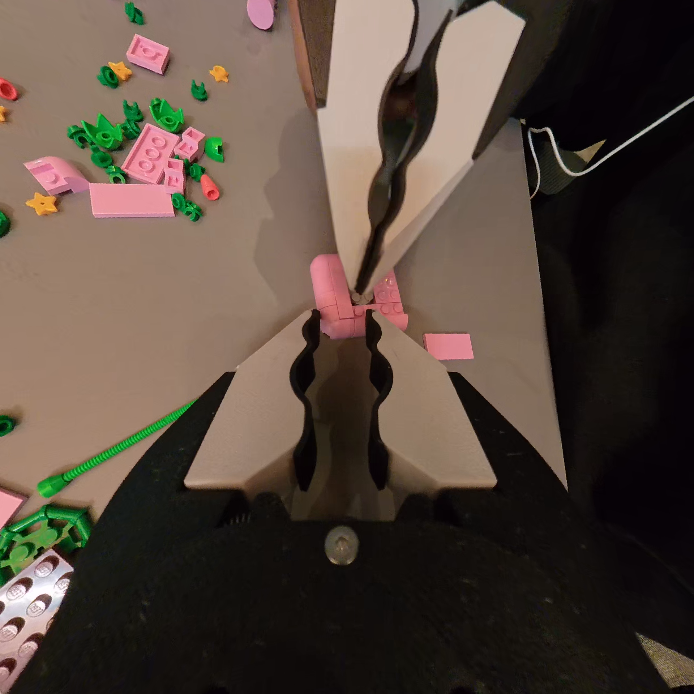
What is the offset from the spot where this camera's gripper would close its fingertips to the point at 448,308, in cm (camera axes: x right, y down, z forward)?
(6.5, -1.0, 3.3)

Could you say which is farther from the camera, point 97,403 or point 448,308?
point 448,308

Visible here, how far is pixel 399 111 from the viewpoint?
0.157 m

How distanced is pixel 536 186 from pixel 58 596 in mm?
376

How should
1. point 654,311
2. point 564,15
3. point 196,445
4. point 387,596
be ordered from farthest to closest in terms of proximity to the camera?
point 654,311
point 564,15
point 196,445
point 387,596

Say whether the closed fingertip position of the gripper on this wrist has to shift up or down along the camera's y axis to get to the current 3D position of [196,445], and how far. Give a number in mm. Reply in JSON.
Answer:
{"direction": "down", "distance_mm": 39}

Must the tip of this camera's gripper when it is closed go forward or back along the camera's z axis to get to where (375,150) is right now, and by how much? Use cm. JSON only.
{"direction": "back", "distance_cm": 4.9}

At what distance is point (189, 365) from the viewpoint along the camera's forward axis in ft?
0.427

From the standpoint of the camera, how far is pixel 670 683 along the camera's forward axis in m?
0.197

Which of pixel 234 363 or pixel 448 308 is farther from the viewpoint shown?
pixel 448 308

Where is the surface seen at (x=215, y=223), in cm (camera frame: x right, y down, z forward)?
(-6.7, -6.4, 15.0)

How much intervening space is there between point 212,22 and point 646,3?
0.281 m

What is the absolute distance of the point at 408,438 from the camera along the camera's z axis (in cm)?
7.4

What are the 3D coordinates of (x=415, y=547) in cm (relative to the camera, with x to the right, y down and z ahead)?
(1.2, 3.4, 5.0)

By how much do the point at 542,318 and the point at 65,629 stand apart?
10.04 inches

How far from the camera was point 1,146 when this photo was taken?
127mm

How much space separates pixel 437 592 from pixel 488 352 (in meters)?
0.165

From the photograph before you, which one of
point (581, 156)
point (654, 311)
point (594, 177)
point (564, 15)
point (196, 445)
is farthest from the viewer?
point (581, 156)

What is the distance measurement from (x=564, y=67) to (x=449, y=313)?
0.217 metres

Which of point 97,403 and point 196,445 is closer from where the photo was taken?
point 196,445

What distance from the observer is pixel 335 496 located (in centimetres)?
13.7

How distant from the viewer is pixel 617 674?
0.039m

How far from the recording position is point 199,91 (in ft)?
0.520

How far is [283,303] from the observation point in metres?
0.151

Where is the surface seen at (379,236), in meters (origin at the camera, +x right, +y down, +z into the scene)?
(0.013, -0.043, 0.114)

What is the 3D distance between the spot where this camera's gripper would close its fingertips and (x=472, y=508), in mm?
107

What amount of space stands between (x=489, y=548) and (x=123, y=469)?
0.130 meters
